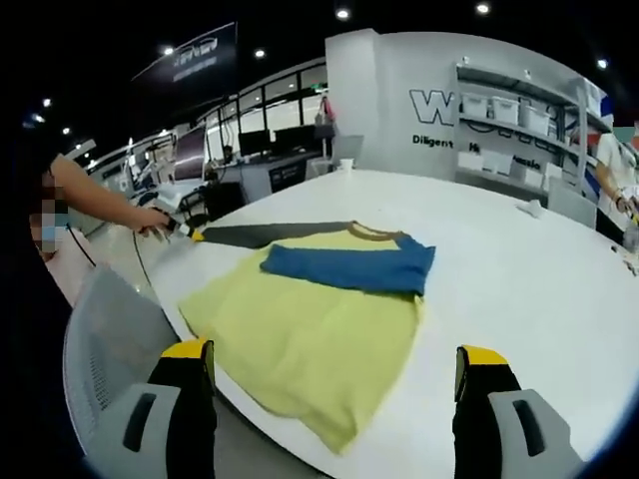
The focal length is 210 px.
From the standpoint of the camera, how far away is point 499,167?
5.235ft

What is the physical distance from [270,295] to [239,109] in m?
5.54

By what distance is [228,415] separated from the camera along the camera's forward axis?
0.542 ft

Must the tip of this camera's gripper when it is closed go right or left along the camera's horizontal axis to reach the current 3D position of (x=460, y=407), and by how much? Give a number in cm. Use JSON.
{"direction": "right", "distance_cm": 4.1}

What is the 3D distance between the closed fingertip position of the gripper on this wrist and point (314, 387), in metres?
0.12

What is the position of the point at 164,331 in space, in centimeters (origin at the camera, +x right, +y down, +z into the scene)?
(-28.2, 13.8, 25.1)

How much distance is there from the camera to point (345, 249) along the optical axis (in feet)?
1.42

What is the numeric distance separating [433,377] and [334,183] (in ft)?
2.93

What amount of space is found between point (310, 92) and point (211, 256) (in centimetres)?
389.3

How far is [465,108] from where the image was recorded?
1.39 m

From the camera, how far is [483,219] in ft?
1.79

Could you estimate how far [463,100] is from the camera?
53.29 inches

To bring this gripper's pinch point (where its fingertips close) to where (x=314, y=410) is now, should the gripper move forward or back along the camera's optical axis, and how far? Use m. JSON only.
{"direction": "forward", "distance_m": 0.040}

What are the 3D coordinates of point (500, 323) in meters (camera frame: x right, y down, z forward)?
(0.254, 0.112, 0.228)

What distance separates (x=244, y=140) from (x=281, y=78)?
2.06 m

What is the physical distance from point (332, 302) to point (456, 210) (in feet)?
1.82

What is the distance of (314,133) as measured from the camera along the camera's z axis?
2.52 metres

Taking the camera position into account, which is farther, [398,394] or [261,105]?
[261,105]

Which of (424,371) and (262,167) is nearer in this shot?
(424,371)

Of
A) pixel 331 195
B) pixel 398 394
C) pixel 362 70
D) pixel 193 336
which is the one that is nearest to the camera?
pixel 398 394

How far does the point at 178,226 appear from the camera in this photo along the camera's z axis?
0.44 m

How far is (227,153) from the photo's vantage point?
4.15 m

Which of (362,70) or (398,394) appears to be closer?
(398,394)

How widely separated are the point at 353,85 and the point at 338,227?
258.5 cm

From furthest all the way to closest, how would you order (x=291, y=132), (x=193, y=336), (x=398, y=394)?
(x=291, y=132)
(x=193, y=336)
(x=398, y=394)

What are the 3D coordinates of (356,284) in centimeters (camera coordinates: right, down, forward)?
(4.0, 5.7, 33.6)

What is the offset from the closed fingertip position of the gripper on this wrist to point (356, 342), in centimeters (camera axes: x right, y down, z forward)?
(2.0, 6.2, 11.8)
